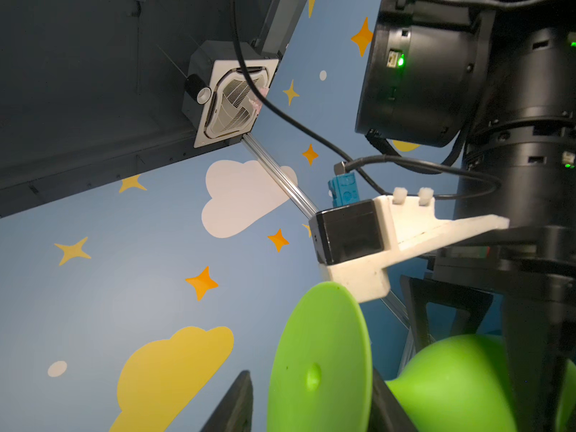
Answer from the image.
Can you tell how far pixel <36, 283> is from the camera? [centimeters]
About 42.6 cm.
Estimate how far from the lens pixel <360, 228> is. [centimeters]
About 11.4 cm.
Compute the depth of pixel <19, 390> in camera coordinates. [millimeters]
Looks like 356 mm.
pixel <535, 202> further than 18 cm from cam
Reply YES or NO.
NO
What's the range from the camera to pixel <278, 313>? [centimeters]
Roughly 59.8 cm from the viewpoint.
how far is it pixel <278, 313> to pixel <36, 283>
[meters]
Somewhere around 0.446 m.
